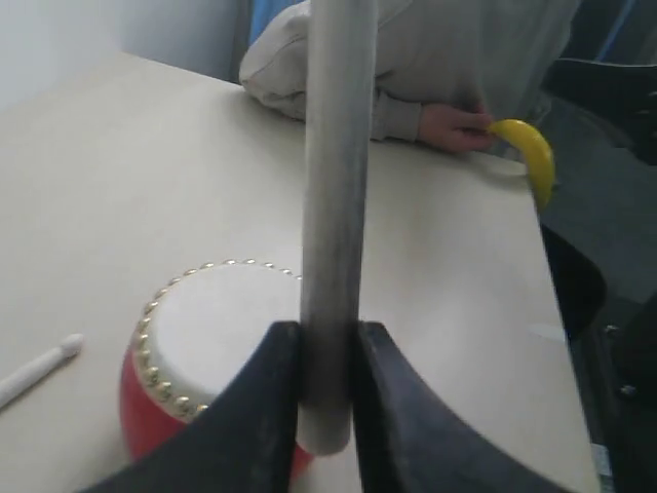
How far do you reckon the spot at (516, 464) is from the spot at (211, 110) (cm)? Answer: I'd say 73.5 cm.
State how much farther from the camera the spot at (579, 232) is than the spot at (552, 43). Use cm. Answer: It's 152.1 cm farther away.
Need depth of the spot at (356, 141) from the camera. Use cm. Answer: About 10.8 cm.
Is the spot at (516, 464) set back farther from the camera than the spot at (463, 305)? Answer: No.
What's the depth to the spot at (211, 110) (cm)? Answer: Depth: 74.7 cm.
